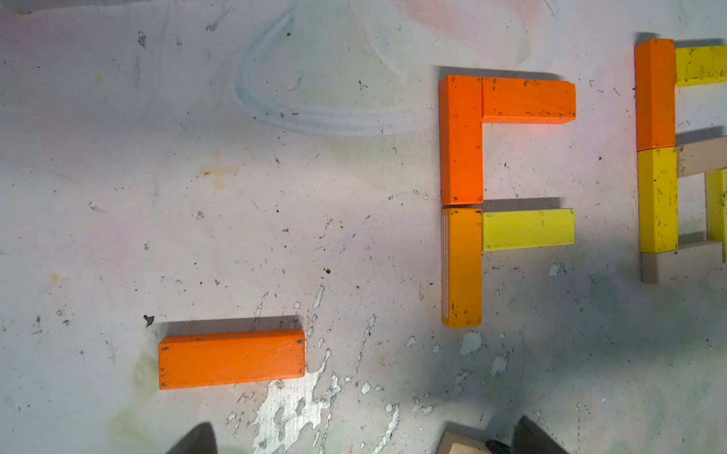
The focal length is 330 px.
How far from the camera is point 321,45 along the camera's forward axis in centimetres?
23.4

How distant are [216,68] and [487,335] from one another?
10.90 inches

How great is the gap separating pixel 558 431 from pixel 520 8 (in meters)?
0.35

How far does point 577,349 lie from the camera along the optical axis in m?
0.30

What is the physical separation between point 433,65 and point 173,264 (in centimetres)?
22.9

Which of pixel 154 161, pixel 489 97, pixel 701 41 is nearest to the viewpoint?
pixel 154 161

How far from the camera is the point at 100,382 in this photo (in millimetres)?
202

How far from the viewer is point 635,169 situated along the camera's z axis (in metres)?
0.31

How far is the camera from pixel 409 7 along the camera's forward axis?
250 millimetres

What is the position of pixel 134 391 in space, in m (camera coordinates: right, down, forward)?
(-0.148, 0.099, 0.207)

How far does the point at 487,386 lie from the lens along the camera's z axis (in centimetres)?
27.4

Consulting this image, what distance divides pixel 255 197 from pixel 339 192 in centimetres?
5.9

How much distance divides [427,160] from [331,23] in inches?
4.48

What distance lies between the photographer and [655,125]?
29.7 cm

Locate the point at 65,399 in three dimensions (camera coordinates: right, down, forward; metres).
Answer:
(-0.184, 0.099, 0.198)

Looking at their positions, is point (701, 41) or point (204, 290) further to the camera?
point (701, 41)

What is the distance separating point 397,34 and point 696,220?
0.35 meters

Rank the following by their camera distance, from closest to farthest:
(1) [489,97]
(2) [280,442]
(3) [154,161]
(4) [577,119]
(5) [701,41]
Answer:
(3) [154,161] < (2) [280,442] < (1) [489,97] < (4) [577,119] < (5) [701,41]

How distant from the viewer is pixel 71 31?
7.78 inches

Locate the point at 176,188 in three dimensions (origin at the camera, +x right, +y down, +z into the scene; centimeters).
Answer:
(-12.1, -2.3, 21.2)

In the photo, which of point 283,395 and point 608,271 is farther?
point 608,271

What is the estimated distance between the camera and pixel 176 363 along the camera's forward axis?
201 millimetres

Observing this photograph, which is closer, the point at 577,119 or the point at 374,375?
the point at 374,375
